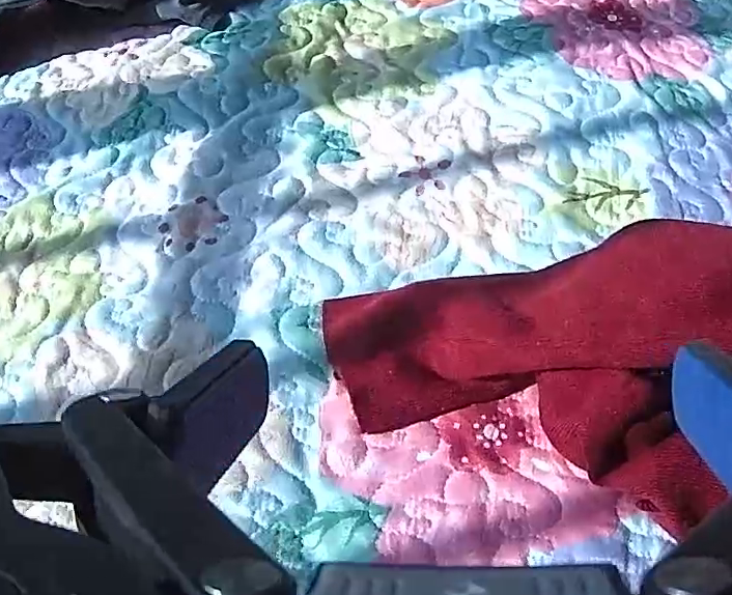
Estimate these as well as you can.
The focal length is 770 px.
depth check: point (534, 373) vs point (362, 68), which is farther
Answer:
Looks like point (362, 68).
depth check: point (382, 506) vs point (163, 34), which is farther
Answer:
Looks like point (163, 34).
depth check: point (37, 279) vs point (150, 33), which is farther
Answer:
Looks like point (150, 33).
Along the viewing direction, how far away is point (537, 100)? Round it.
Answer:
That's 0.52 m.
How far from point (382, 506) is point (163, 34)? Round it.
Answer:
Around 0.42 m.
I'd like to know the distance between point (37, 279) and point (534, 373). Round it.
Answer:
It comes to 0.30 m.
Tell me how far it is between point (150, 33) and point (362, 68). Round it.
Answer:
Best guess: 0.18 m.
